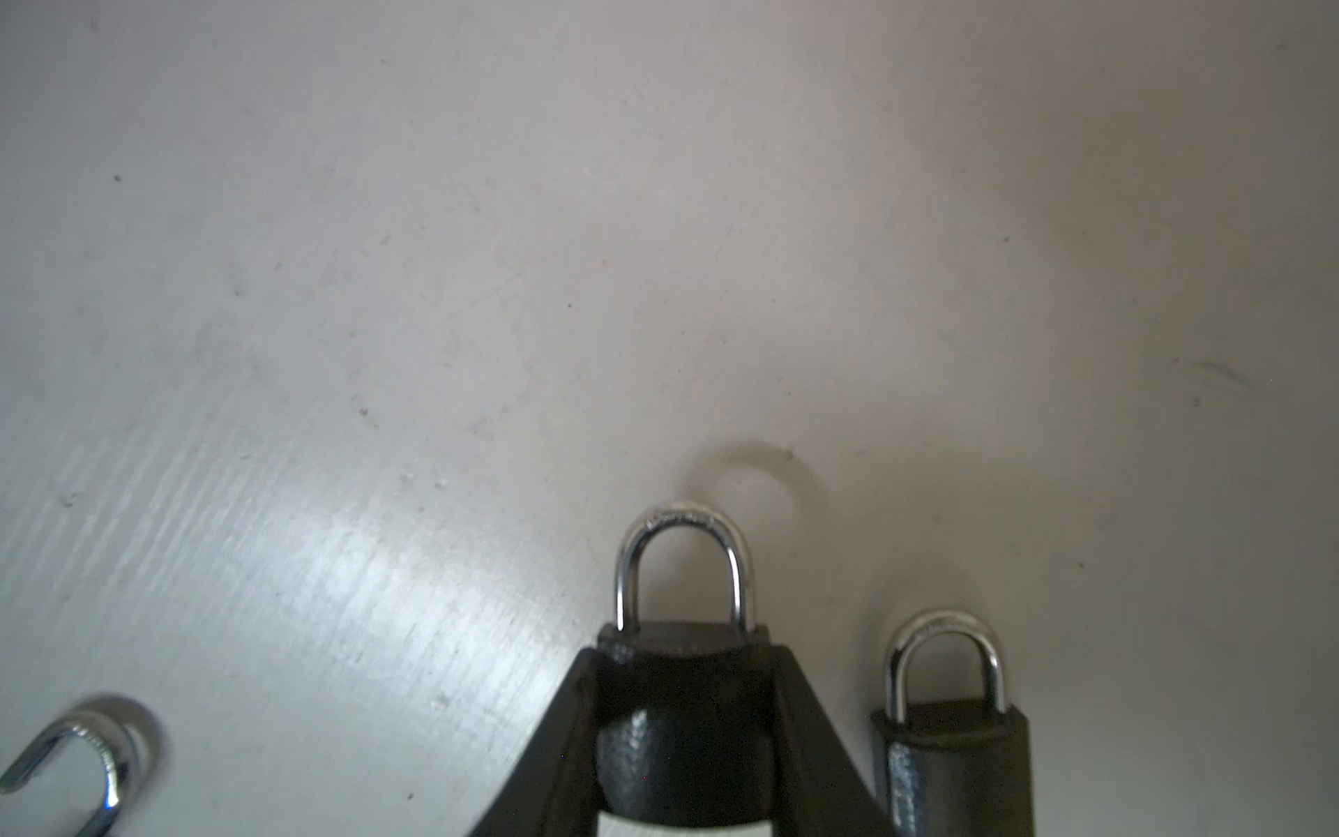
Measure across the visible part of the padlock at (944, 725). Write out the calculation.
Real size ≈ 3.2 cm
Endpoints: (873, 729), (1027, 721)
Size in the image = √((1027 − 873)² + (729 − 721)²) = 154 px
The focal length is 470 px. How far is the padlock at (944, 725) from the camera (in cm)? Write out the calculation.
Depth = focal length × real size ÷ size in the image = 470 × 3.2 ÷ 154 = 9.8 cm
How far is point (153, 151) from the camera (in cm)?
10.4
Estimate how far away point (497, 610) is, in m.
0.108
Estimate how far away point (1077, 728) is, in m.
0.110
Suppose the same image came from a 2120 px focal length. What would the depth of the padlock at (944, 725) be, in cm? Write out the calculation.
Depth = focal length × real size ÷ size in the image = 2120 × 3.2 ÷ 154 = 44.1 cm
